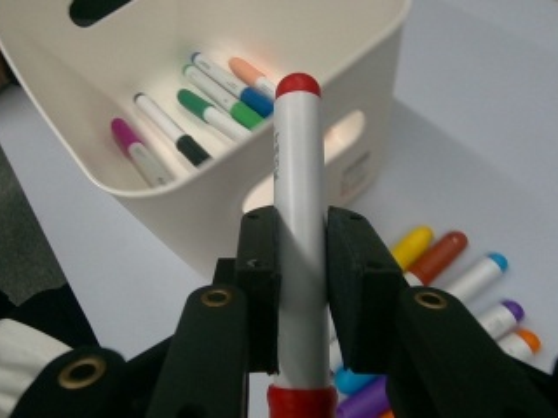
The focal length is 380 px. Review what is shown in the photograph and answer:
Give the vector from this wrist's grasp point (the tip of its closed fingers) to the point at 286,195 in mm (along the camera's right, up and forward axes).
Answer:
(-2, 10, -13)

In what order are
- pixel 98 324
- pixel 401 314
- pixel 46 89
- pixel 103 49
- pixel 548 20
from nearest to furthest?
1. pixel 401 314
2. pixel 46 89
3. pixel 98 324
4. pixel 103 49
5. pixel 548 20

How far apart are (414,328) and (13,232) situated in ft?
4.804

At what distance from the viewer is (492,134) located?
0.310 m

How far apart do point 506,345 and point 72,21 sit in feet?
1.293

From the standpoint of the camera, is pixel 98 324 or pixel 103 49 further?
pixel 103 49

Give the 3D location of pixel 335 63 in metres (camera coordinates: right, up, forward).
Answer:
(0.043, 0.110, 0.289)

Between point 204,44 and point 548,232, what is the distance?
0.342 metres

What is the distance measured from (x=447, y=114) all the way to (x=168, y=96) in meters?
0.262

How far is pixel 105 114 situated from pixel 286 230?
0.320 metres

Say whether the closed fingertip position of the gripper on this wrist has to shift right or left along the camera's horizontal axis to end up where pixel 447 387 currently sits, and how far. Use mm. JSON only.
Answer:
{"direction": "right", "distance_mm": 18}

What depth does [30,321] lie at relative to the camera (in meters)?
0.387

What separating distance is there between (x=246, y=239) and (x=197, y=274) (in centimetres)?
21.5

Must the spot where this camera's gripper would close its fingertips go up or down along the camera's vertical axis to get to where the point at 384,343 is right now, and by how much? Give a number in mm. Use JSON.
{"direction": "down", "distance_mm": 20}

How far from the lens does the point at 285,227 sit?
0.319 ft

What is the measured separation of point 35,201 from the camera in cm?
34.9

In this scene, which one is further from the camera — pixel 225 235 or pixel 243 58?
pixel 243 58

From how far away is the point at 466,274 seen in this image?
0.250 meters

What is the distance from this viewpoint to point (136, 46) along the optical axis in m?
0.352

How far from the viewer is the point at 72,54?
0.321 m

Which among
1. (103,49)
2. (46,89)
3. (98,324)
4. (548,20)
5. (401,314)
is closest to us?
(401,314)

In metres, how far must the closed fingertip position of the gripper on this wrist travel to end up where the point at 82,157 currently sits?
0.119

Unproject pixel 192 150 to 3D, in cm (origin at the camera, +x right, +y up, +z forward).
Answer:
(-7.4, 5.0, 32.2)

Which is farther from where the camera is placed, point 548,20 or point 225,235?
point 548,20

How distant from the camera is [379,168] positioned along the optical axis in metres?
0.281

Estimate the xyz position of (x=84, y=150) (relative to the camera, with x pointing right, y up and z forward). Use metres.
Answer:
(-0.103, 0.031, 0.196)

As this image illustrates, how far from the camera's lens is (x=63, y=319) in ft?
1.265
